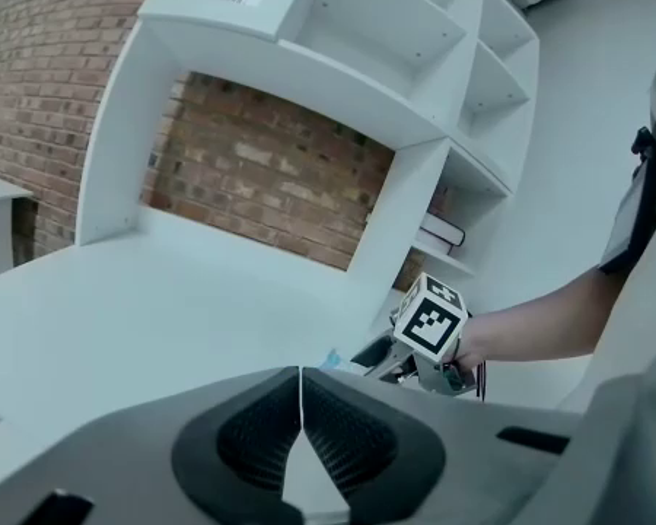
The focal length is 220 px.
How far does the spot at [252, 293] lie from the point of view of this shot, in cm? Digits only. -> 49.4
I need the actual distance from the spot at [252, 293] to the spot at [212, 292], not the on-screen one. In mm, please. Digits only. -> 100
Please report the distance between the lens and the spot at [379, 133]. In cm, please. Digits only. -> 56.7
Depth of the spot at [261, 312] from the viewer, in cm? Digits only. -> 43.2
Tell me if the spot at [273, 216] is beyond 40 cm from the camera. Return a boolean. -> true
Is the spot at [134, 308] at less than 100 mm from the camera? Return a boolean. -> false
